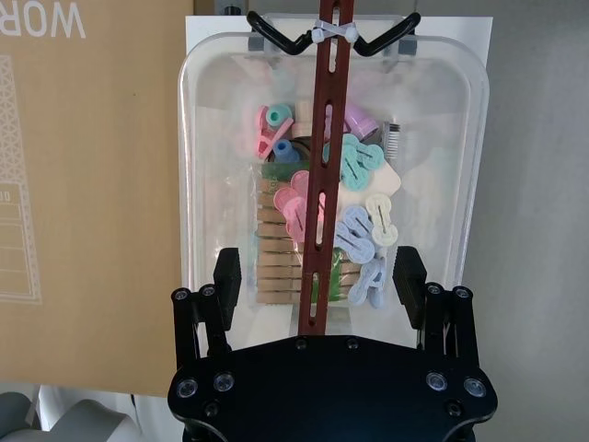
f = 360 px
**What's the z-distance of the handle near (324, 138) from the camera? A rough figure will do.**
Depth: 22 cm.

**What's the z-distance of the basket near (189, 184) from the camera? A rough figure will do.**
Depth: 26 cm.

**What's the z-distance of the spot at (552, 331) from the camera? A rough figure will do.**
Depth: 103 cm.

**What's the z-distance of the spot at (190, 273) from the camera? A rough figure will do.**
Depth: 26 cm.

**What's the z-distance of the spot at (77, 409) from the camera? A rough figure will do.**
Depth: 56 cm.

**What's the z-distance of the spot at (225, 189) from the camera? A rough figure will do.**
Depth: 39 cm.

